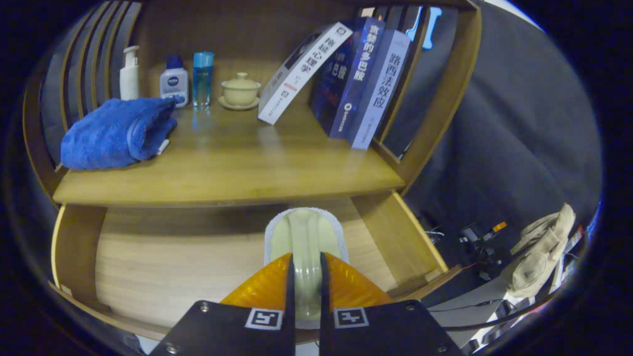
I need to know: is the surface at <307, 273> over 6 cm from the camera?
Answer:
Yes
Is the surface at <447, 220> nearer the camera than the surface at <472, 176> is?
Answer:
No
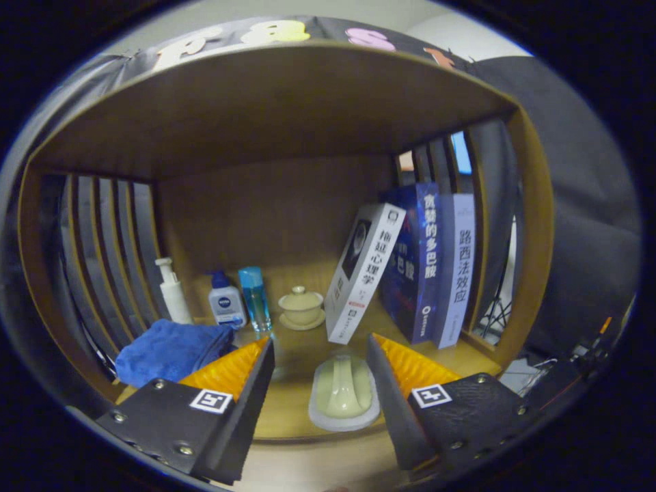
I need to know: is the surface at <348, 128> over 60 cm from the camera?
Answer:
No
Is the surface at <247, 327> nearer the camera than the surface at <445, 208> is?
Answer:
No
